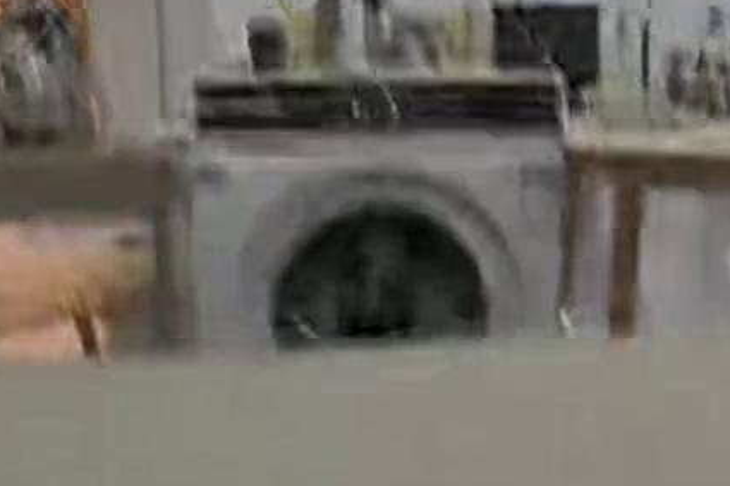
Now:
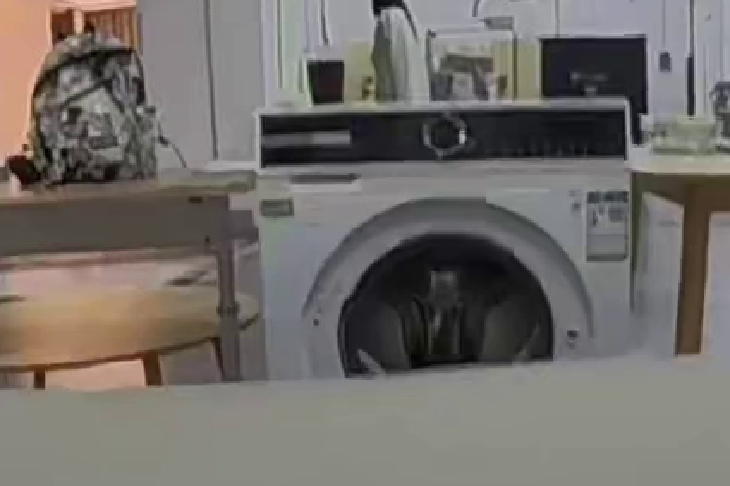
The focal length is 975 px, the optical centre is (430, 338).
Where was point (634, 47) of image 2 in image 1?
[588, 14]
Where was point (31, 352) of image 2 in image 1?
out of view
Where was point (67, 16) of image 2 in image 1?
out of view
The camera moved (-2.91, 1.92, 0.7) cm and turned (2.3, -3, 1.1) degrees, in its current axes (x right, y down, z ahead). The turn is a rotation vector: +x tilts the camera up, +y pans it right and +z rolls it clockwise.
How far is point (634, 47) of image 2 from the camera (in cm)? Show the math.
In image 1: (588, 14)
Lens distortion: too large to triangulate
Estimated depth ≈ 787.7 cm
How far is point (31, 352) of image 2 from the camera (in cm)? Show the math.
In image 1: out of view, so can't triangulate
Estimated depth ≈ 172.3 cm
